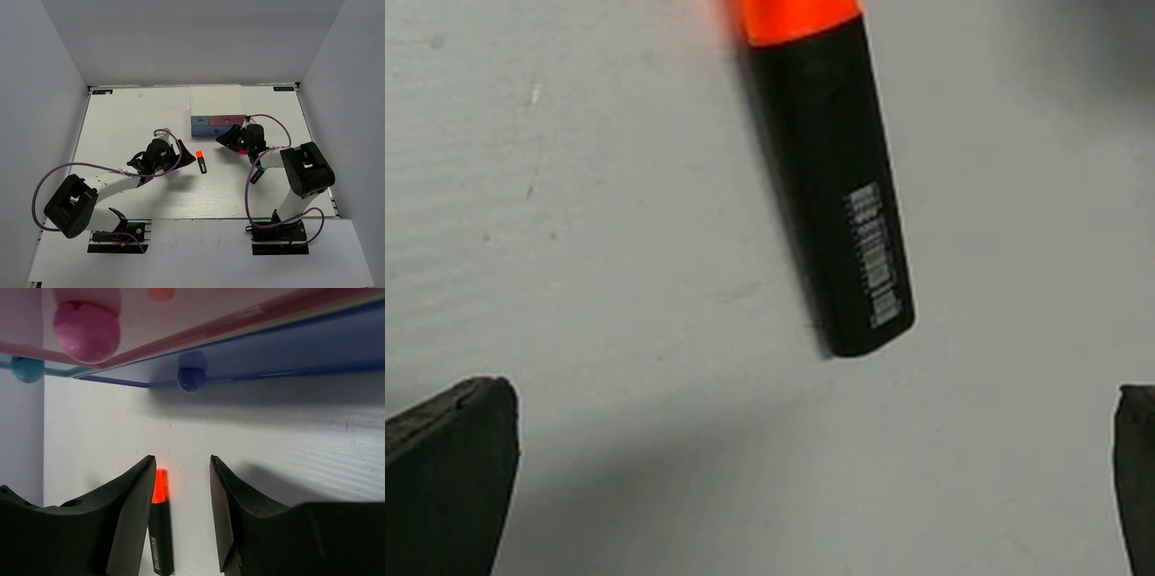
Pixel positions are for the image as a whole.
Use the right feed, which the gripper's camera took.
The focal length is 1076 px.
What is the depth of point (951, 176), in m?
0.268
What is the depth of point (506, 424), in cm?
14.8
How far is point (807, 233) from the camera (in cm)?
23.2
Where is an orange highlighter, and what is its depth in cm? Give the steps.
Position in the image: (809, 113)
Edges: (768, 123), (876, 97)
Span in the image = √((876 − 768)² + (123 − 97)²) = 111 px
Actual span ≈ 2.4 cm
Depth = focal length × actual span / span in the image = 1076 × 2.4 / 111 = 23.3 cm
